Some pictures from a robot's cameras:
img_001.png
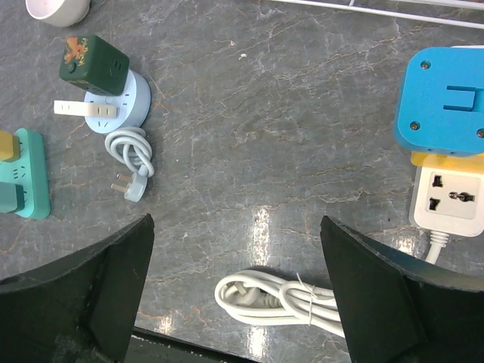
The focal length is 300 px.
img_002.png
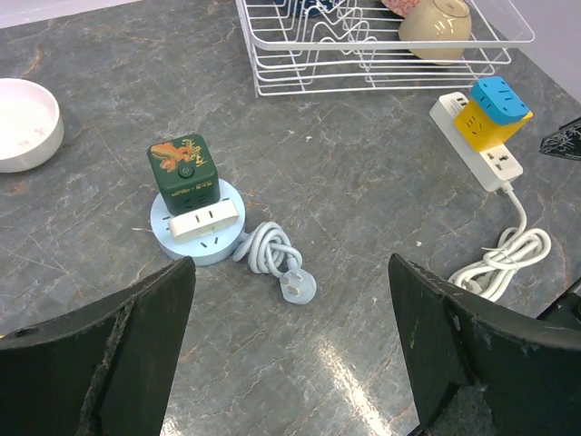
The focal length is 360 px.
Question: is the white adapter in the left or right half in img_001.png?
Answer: Right.

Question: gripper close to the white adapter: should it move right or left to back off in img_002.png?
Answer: Right.

